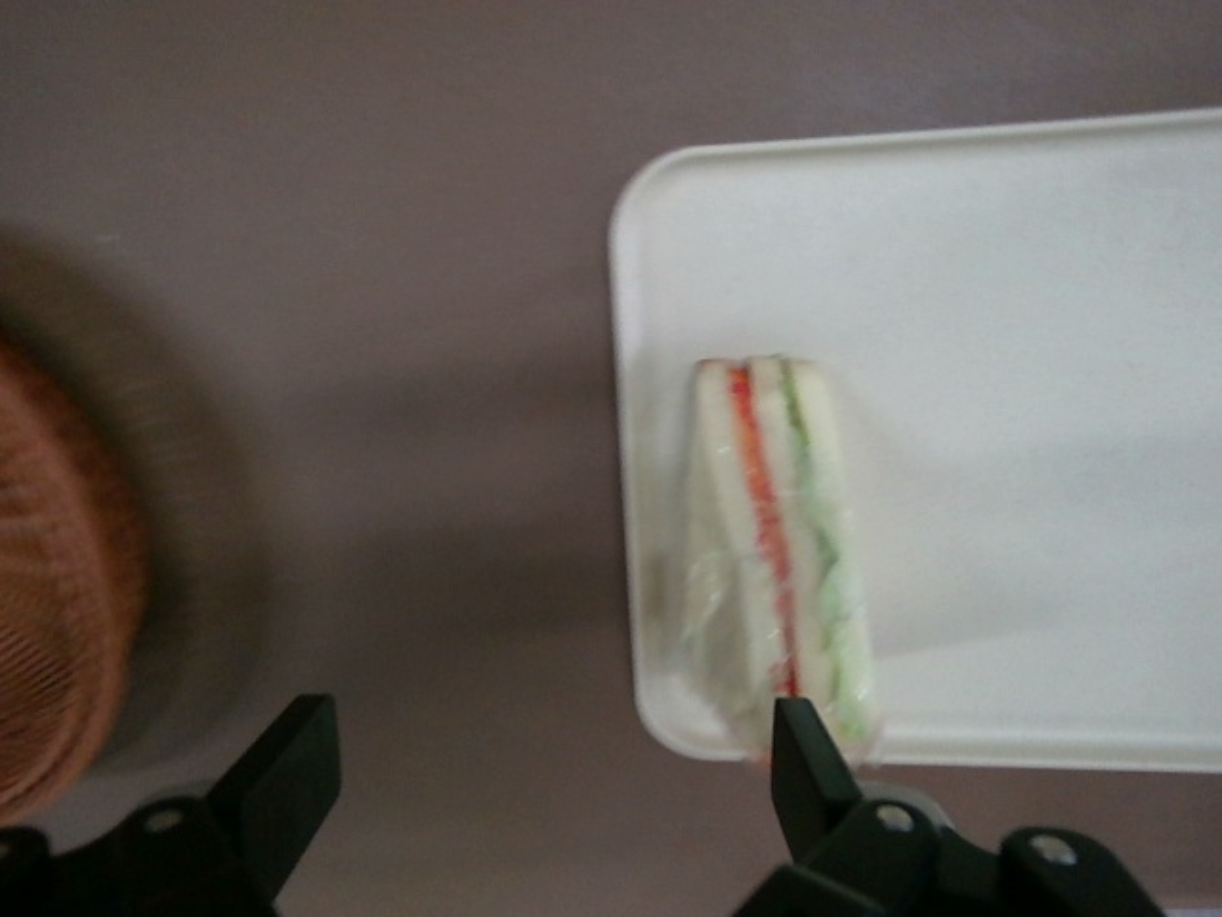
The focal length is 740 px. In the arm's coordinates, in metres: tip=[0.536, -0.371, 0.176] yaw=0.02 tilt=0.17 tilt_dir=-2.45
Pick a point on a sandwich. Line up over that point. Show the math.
Sandwich: at (779, 543)
Spot straight below the gripper: (635, 489)
Error right in the picture ≈ 0.056 m
Error up in the picture ≈ -0.002 m
Picture right, in the arm's axes = (cos(yaw), sin(yaw)) = (cos(0.02), sin(0.02)) = (1.000, 0.020)
Picture up, in the arm's axes = (-sin(yaw), cos(yaw)) = (-0.020, 1.000)
Move = error right * picture right + error up * picture up = 0.056 * (1.000, 0.020) + (-0.002) * (-0.020, 1.000) = (0.056, -0.001) m
New position = tip + move = (0.536, -0.371) + (0.056, -0.001) = (0.592, -0.372) m
Length of the move = sqrt(0.056^2 + (-0.001)^2) = 0.056 m
Lined up before moving (within 0.02 m)? 0.056 >= 0.02, so no
